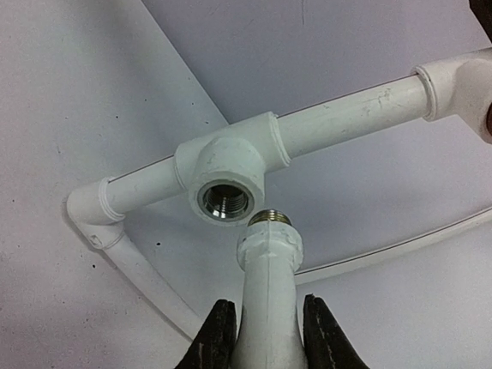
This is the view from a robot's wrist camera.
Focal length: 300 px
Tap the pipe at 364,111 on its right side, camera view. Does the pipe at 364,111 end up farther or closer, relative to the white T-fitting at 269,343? closer
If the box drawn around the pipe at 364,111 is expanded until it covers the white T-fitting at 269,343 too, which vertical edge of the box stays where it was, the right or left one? right
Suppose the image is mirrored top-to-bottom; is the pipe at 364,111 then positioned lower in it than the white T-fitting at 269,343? yes
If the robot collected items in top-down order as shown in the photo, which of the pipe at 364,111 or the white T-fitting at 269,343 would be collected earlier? the pipe
